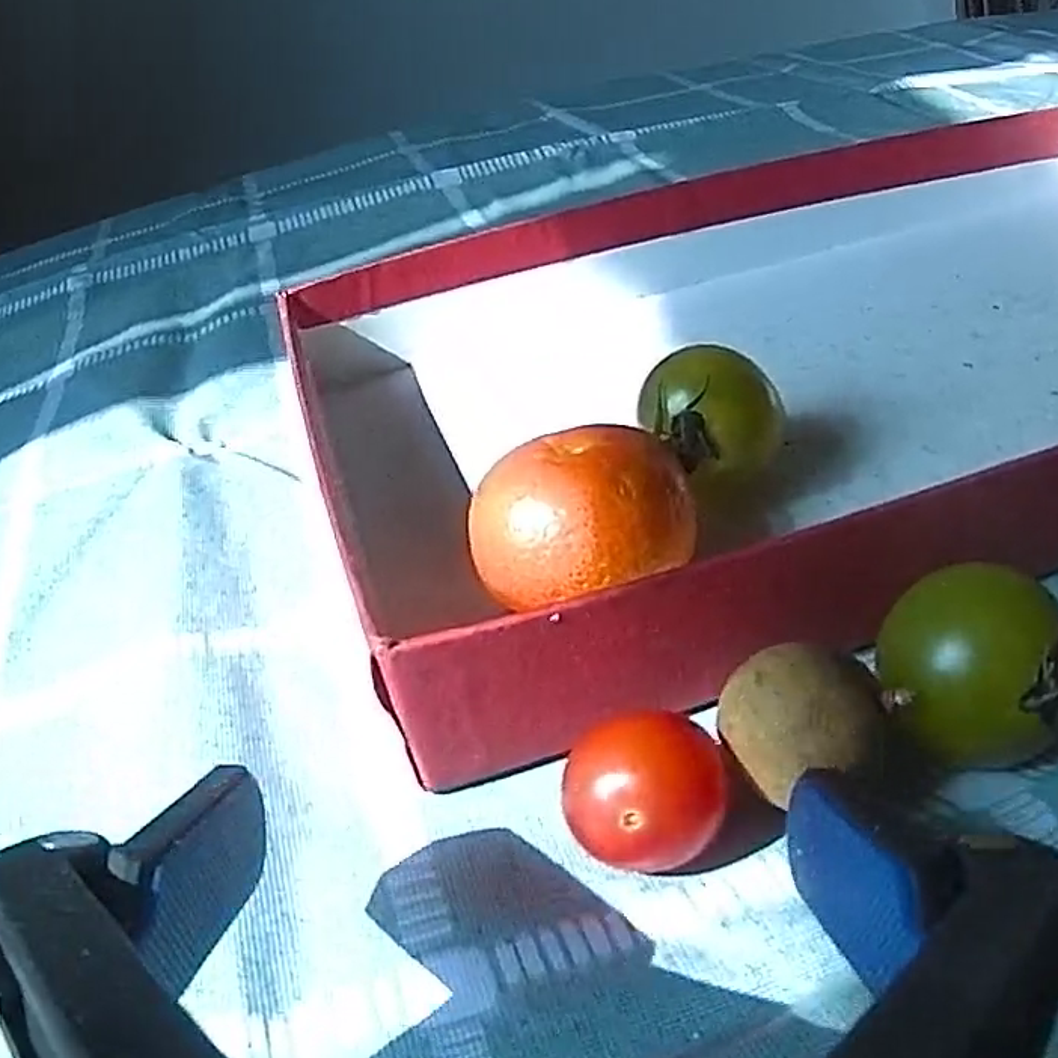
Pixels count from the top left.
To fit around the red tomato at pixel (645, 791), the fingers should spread 0.026 metres.
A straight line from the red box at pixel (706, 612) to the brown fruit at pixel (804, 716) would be 0.030 metres long.
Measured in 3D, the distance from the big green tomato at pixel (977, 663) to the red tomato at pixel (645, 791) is 0.055 metres.
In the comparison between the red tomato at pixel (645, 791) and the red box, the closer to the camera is the red tomato.
